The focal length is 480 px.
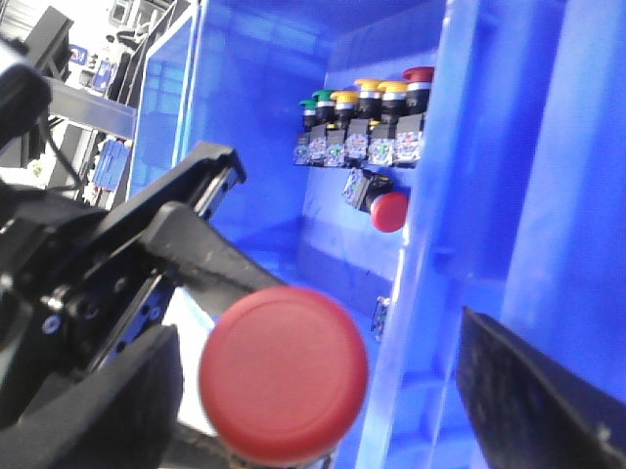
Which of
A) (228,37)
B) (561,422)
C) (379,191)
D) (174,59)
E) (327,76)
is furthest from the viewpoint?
(174,59)

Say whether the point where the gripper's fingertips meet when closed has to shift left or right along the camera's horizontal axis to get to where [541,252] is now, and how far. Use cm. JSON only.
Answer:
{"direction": "right", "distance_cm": 6.0}

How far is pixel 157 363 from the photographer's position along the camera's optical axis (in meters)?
0.100

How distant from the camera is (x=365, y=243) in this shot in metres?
0.485

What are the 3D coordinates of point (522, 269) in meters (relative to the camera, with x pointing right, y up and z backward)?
(0.060, -0.013, -0.136)

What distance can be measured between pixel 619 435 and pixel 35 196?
7.42 inches

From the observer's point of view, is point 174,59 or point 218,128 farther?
point 174,59

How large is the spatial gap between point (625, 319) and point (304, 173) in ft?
1.617

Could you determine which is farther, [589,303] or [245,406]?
[589,303]

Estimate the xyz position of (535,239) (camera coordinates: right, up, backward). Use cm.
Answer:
(6.2, -0.5, -13.3)

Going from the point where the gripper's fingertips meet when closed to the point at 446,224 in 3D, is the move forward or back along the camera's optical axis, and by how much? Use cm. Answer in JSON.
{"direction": "forward", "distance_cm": 5.7}

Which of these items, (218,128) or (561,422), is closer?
(561,422)

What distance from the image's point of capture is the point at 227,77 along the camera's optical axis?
0.545m

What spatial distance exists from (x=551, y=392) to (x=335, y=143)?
0.440 meters

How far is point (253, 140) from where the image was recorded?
1.876 ft

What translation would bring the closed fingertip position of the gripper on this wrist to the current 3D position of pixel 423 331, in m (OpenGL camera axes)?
(0.039, -0.008, -0.062)

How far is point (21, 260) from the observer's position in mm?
148

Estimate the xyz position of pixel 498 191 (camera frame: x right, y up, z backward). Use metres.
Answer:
(0.069, 0.012, -0.178)

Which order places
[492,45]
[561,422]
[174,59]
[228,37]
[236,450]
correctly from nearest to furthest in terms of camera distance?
[561,422] < [236,450] < [492,45] < [228,37] < [174,59]

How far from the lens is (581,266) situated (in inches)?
4.92

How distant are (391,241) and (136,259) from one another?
305mm

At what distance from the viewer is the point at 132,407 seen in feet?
0.292

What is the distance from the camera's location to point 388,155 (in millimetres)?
433

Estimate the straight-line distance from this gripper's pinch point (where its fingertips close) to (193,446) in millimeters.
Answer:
48

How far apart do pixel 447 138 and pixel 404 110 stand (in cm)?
25.5

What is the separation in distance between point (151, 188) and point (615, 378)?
0.555 ft

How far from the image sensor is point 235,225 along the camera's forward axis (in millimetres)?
579
